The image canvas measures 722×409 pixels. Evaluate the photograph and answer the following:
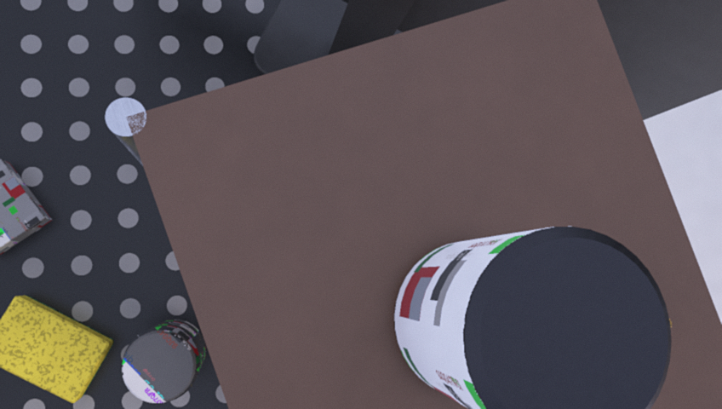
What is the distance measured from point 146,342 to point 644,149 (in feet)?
1.56

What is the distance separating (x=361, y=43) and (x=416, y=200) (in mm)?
449

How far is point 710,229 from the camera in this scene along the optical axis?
1.68 m

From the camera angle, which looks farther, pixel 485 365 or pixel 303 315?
pixel 303 315

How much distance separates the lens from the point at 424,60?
337 mm

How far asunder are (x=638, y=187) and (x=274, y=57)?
553mm

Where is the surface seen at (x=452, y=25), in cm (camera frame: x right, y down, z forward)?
(4.7, -9.1, 34.2)

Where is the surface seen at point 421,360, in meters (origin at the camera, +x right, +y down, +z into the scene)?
(0.025, 0.065, 0.278)

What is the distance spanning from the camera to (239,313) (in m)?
0.31

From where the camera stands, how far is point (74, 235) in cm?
76.2

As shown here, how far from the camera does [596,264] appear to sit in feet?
0.73

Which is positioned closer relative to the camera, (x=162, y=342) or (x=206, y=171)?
(x=206, y=171)

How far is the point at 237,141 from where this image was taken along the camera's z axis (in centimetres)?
31.7

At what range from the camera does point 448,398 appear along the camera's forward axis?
32.1cm

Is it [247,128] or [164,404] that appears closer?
[247,128]

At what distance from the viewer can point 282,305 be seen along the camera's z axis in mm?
312

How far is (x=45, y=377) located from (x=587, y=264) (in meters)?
0.66
